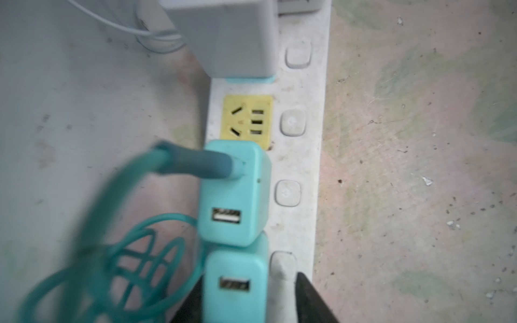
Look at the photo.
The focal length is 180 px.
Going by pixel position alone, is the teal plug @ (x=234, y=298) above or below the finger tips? Below
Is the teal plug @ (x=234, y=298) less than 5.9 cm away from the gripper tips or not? Yes
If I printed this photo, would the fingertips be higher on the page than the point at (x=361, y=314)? Yes
